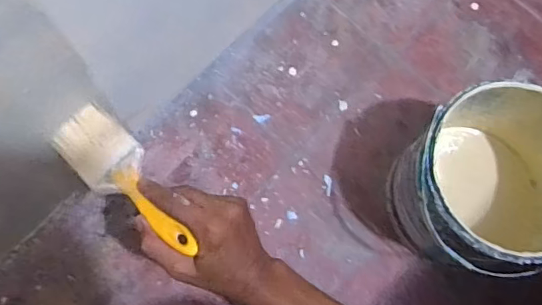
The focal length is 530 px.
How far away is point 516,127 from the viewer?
2.096 ft

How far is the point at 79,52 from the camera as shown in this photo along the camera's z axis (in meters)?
0.470

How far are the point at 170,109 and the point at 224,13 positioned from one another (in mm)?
146

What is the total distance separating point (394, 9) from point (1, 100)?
1.730 feet

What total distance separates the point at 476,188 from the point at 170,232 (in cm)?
40.2

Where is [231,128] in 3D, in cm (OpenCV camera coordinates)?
(-5.0, -3.2, 69.6)

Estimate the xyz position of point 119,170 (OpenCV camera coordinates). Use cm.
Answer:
(-14.2, 1.7, 50.6)

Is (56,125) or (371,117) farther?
(371,117)

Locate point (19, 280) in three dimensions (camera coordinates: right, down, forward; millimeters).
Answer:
(-297, 151, 643)

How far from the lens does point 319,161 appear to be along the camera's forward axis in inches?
27.07

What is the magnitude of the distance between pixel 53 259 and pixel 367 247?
15.06 inches

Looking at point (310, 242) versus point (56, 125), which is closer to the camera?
point (56, 125)

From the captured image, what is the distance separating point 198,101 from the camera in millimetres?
705

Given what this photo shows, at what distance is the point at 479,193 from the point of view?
0.658 metres

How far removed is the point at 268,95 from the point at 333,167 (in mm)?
130

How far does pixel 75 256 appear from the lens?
0.651m

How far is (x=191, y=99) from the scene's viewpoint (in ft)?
2.310

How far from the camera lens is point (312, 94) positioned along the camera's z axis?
0.708 meters

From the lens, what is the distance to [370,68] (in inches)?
28.51

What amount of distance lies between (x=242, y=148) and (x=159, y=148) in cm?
10.8

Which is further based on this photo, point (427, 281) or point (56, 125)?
point (427, 281)
